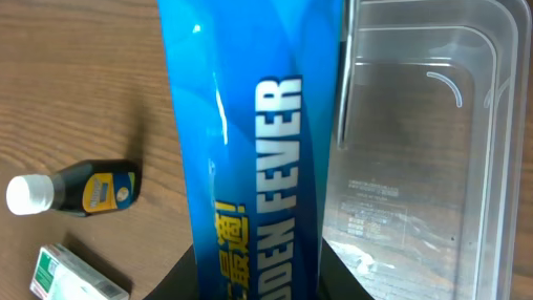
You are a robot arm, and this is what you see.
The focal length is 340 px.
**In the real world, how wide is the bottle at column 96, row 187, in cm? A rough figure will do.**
4 cm.

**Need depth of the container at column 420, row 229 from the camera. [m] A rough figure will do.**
0.23 m.

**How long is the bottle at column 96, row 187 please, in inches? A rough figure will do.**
4 in.

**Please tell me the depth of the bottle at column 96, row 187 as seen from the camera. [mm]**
301 mm.

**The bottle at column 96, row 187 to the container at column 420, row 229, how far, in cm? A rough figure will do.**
26 cm.

